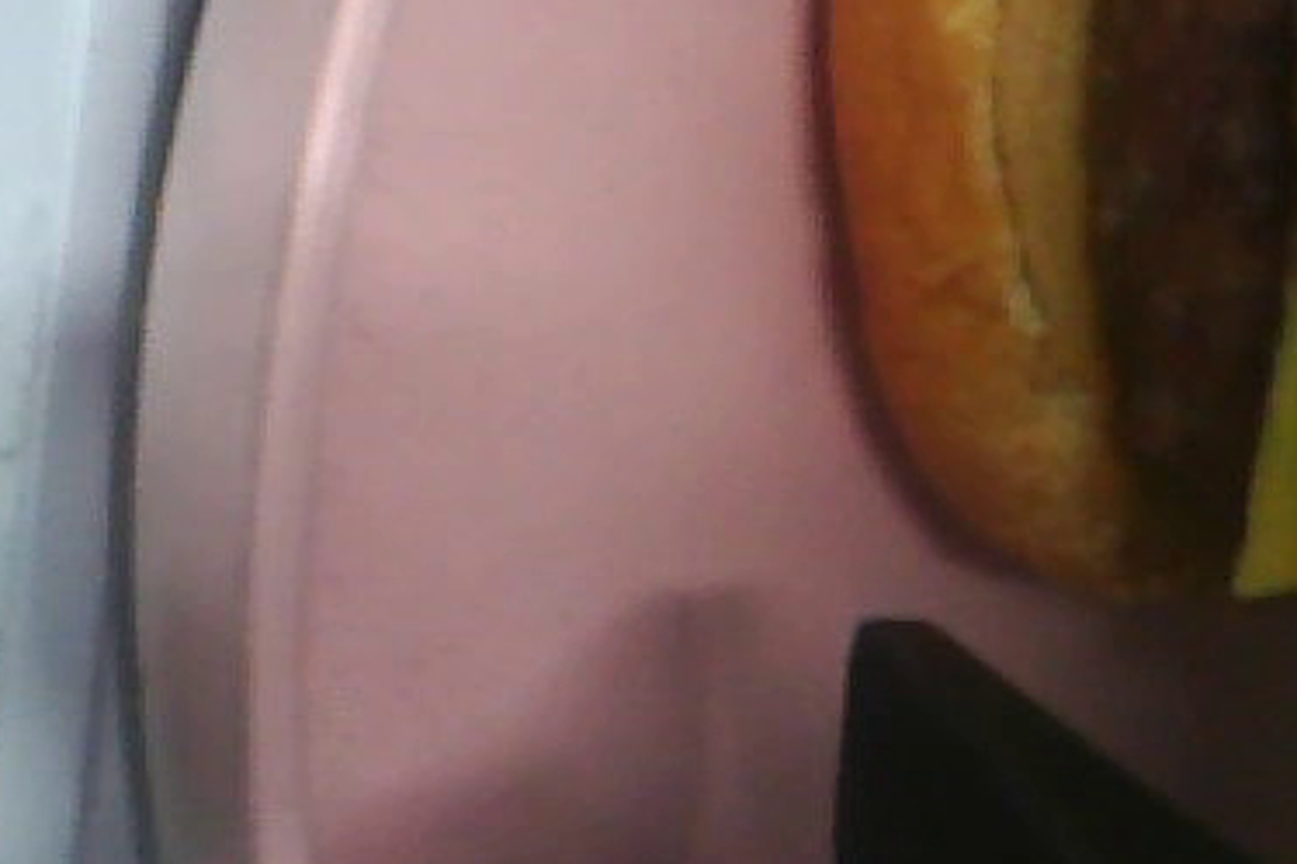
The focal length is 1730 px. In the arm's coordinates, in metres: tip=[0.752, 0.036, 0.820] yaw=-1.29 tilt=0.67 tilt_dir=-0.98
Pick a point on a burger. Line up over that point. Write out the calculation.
Burger: at (1173, 43)
Where the gripper would land: (334, 703)
Error right in the image ≈ 0.058 m
Error up in the image ≈ 0.048 m
Image right, in the arm's axes = (cos(yaw), sin(yaw)) = (cos(-1.29), sin(-1.29)) = (0.277, -0.961)
Image up, in the arm's axes = (-sin(yaw), cos(yaw)) = (0.961, 0.277)
Move = error right · image right + error up · image up = 0.058 · (0.277, -0.961) + 0.048 · (0.961, 0.277) = (0.062, -0.042) m
New position = tip + move = (0.752, 0.036) + (0.062, -0.042) = (0.814, -0.006) m
Length of the move = √(0.062² + (-0.042)²) = 0.075 m
Lined up before the move (within 0.02 m)? 0.075 ≥ 0.02, so no
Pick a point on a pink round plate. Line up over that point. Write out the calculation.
Pink round plate: at (497, 393)
Where the gripper would land: (334, 703)
Error right in the image ≈ 0.019 m
Error up in the image ≈ 0.019 m
Image right, in the arm's axes = (cos(yaw), sin(yaw)) = (cos(-1.29), sin(-1.29)) = (0.277, -0.961)
Image up, in the arm's axes = (-sin(yaw), cos(yaw)) = (0.961, 0.277)
Move = error right · image right + error up · image up = 0.019 · (0.277, -0.961) + 0.019 · (0.961, 0.277) = (0.024, -0.013) m
New position = tip + move = (0.752, 0.036) + (0.024, -0.013) = (0.776, 0.023) m
Length of the move = √(0.024² + (-0.013)²) = 0.027 m
Lined up before the move (within 0.02 m)? 0.027 ≥ 0.02, so no
